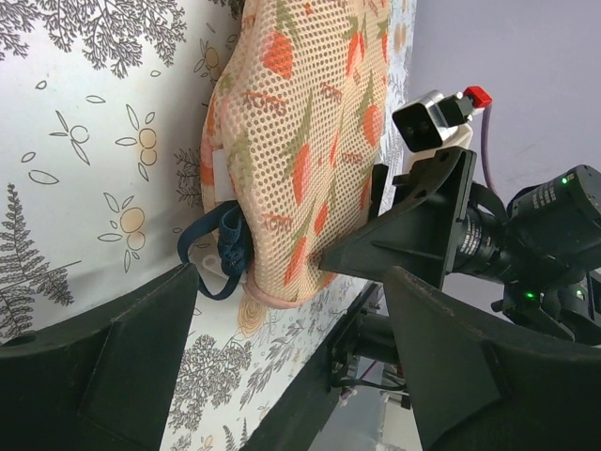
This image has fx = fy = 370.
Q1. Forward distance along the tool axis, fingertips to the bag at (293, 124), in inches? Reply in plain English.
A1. Along the tool axis, the bag at (293, 124) sits beyond the tool tip by 2.5 inches.

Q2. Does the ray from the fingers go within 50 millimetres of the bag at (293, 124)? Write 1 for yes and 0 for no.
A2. 1

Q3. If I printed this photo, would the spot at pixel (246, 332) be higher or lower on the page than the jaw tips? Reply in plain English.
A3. The spot at pixel (246, 332) is lower in the photo.

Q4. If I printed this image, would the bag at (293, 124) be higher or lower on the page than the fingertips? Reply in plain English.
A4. The bag at (293, 124) is higher in the image.

